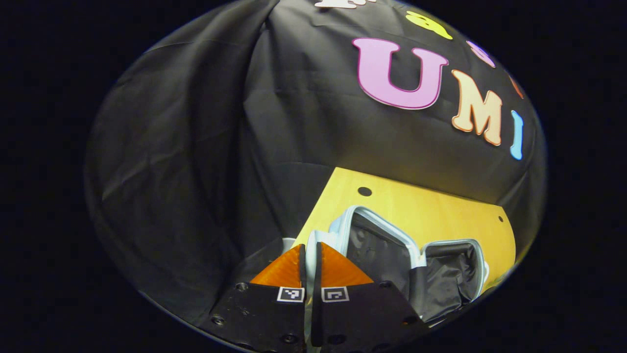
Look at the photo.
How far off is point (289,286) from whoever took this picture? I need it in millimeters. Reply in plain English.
The range from the camera to point (289,286) is 72mm.
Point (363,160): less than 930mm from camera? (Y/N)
Y.
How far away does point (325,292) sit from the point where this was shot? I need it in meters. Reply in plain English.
The camera sees point (325,292) at a depth of 0.063m.
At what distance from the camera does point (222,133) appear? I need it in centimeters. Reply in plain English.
Seen from the camera, point (222,133) lies at a depth of 49.2cm.
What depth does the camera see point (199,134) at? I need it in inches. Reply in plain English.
Point (199,134) appears at a camera distance of 15.6in.
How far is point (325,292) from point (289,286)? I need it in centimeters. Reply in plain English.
Point (325,292) and point (289,286) sit about 2.3cm from each other.
